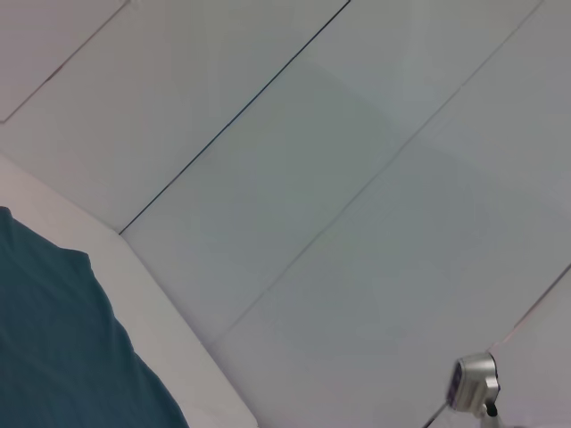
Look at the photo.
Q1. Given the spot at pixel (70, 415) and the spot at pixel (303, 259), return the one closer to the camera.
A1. Out of the spot at pixel (70, 415) and the spot at pixel (303, 259), closest to the camera is the spot at pixel (70, 415).

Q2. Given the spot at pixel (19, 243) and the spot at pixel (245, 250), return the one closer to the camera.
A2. Out of the spot at pixel (19, 243) and the spot at pixel (245, 250), closest to the camera is the spot at pixel (19, 243).

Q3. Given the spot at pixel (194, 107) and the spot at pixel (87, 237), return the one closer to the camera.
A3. Out of the spot at pixel (194, 107) and the spot at pixel (87, 237), closest to the camera is the spot at pixel (87, 237).

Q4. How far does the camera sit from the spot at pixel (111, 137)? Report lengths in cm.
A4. Seen from the camera, the spot at pixel (111, 137) lies at a depth of 110.9 cm.

